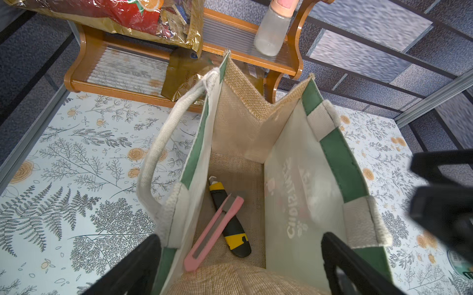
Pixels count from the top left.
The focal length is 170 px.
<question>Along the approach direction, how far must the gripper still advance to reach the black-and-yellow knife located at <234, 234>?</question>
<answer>14.1 cm</answer>
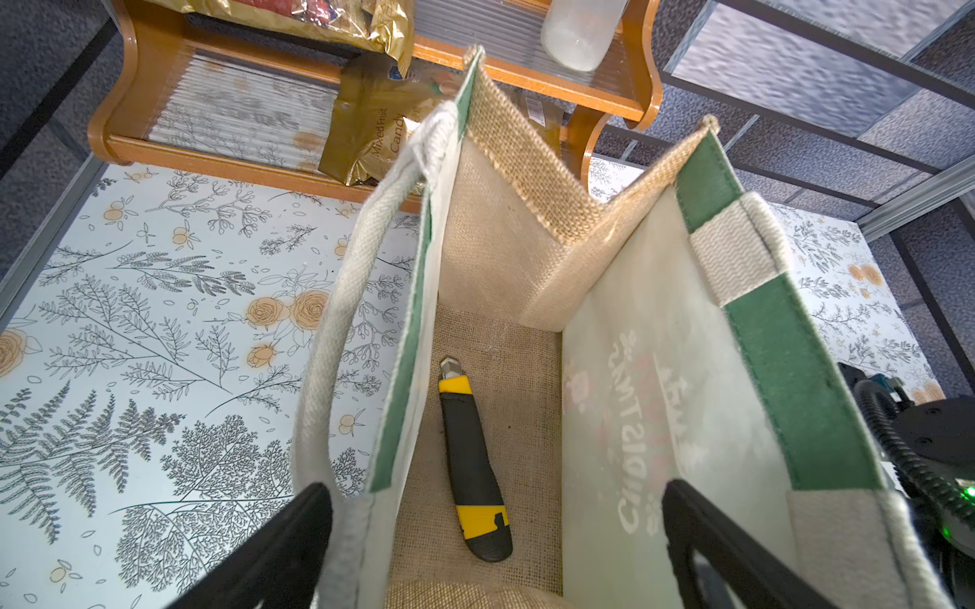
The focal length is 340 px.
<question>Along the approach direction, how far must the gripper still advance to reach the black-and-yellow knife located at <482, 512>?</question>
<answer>11.0 cm</answer>
